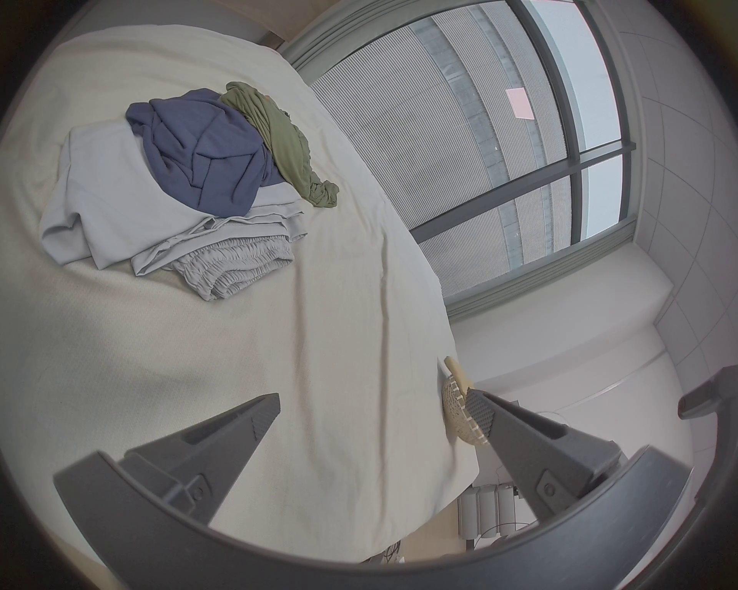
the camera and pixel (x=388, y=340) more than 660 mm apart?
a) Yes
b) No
b
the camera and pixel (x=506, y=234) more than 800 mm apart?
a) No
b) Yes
b
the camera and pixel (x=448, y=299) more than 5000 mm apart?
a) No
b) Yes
a
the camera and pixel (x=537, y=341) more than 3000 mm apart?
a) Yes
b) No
b
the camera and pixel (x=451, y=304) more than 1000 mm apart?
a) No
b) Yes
b
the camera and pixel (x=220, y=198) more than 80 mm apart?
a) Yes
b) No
a
